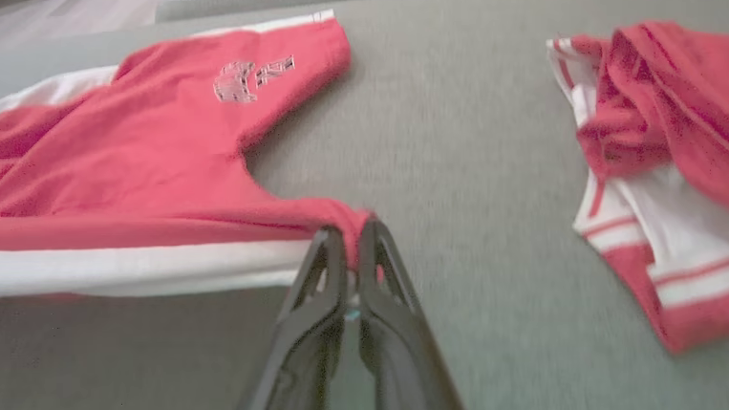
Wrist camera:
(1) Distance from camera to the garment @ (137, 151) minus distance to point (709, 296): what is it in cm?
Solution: The gap is 10.4 centimetres.
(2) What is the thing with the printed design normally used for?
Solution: wearing on the body
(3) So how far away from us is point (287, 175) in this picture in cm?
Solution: It's 27.0 centimetres away.
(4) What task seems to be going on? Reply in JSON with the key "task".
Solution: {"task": "folding clothes"}
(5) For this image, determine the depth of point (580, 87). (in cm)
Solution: Looks like 26.1 centimetres.
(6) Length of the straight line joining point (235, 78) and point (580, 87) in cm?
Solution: Somewhere around 21.5 centimetres.
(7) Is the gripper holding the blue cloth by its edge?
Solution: The cloth at the gripper is red and white, not blue.
